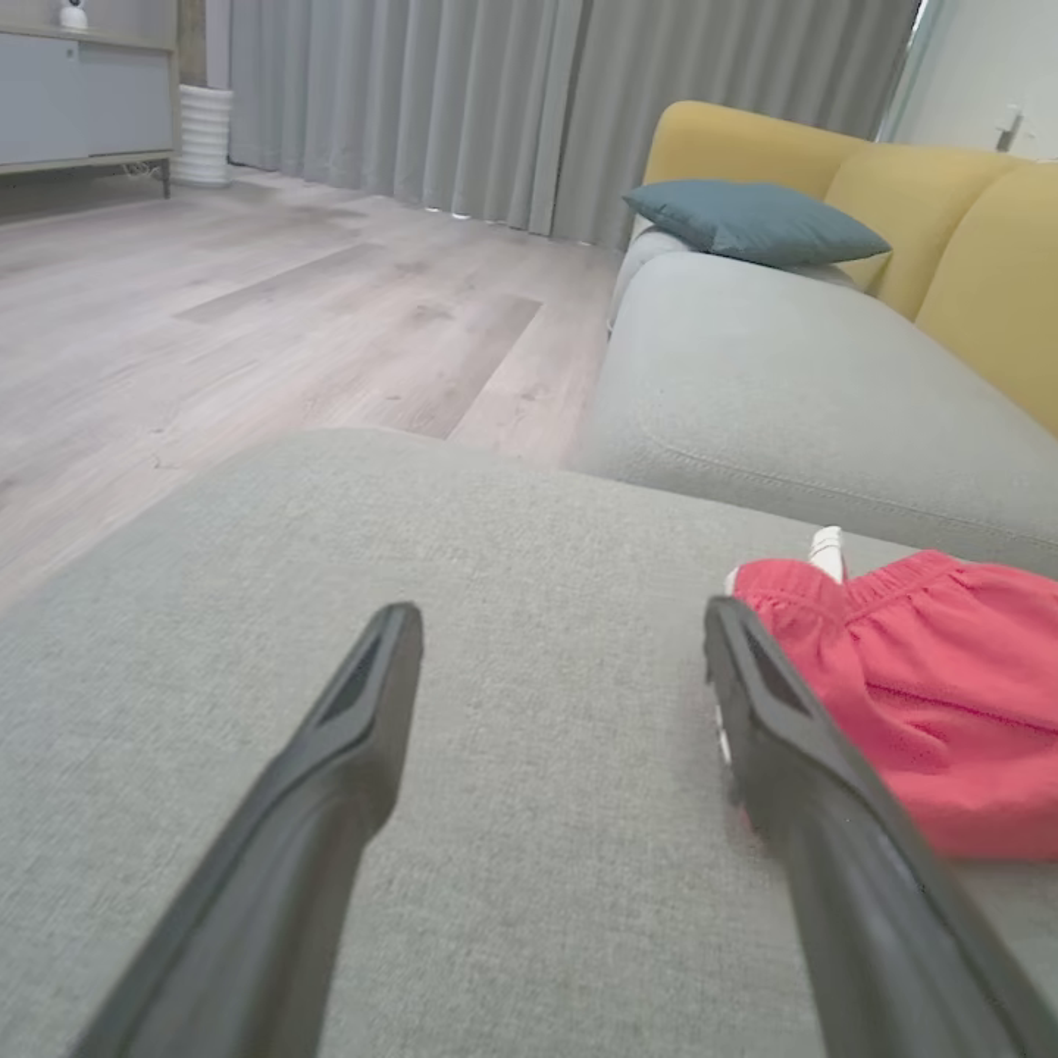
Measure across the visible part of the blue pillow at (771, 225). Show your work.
Actual size ≈ 63.2 cm
Edges: (630, 194), (888, 252)
Apparent size = √((888 - 630)² + (252 - 194)²) = 264 px
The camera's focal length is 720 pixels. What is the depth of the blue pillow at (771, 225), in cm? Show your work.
Distance from the camera = focal length · actual size / apparent size = 720 · 63.2 / 264 = 172.4 cm
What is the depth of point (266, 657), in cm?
27.5
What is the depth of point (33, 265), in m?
1.720
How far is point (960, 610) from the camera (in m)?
0.281
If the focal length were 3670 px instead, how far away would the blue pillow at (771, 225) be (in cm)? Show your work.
Distance from the camera = focal length · actual size / apparent size = 3670 · 63.2 / 264 = 878.6 cm
